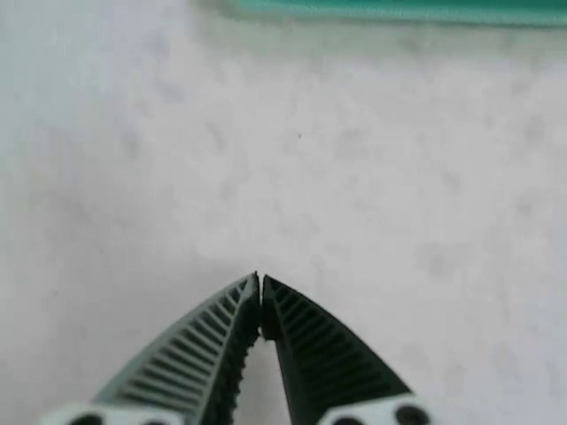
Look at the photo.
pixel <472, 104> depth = 13.8 cm
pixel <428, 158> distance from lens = 13.9 cm
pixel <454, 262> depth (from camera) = 13.1 cm
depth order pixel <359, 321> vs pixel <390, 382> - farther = Pixel <359, 321>
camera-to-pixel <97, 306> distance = 15.6 cm
